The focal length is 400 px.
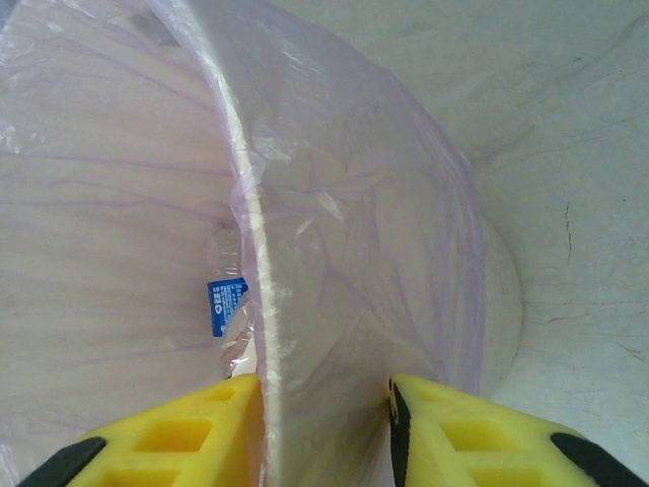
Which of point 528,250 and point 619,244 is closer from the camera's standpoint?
point 619,244

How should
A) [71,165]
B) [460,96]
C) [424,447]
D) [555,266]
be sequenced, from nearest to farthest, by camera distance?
[424,447]
[71,165]
[555,266]
[460,96]

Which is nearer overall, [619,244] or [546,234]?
[619,244]

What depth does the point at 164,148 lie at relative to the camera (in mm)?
276

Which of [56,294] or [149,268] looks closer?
[56,294]

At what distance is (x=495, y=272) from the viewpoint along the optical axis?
0.319m

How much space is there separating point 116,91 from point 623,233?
13.54 inches

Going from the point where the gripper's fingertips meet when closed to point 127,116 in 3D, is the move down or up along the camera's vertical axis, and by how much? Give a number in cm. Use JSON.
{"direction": "up", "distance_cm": 11.7}

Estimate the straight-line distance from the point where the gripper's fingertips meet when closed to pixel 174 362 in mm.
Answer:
239

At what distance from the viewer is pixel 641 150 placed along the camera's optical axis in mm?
271

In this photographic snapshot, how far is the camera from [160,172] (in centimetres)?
28.8

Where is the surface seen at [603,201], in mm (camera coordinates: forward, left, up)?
(281, -203, 31)

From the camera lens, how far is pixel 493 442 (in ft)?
0.228

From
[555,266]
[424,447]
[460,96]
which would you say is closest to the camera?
[424,447]

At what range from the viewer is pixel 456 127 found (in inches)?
13.77

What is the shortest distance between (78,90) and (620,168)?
1.166ft

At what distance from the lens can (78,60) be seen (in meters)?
0.213

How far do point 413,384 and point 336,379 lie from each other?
0.64 inches

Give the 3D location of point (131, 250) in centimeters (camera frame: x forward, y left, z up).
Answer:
(29.5, 14.0, -0.4)

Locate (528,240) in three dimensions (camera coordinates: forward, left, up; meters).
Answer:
(0.308, -0.163, 0.003)

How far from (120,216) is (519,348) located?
316 millimetres

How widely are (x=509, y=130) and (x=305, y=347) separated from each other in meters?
0.314

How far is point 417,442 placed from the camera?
0.066 metres

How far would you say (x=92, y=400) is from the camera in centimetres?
25.6

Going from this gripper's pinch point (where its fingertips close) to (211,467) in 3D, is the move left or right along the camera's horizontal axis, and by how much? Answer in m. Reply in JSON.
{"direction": "left", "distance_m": 0.017}

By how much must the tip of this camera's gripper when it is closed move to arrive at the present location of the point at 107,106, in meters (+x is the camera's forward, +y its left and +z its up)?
(0.149, 0.131, 0.120)

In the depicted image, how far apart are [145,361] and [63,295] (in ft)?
0.235
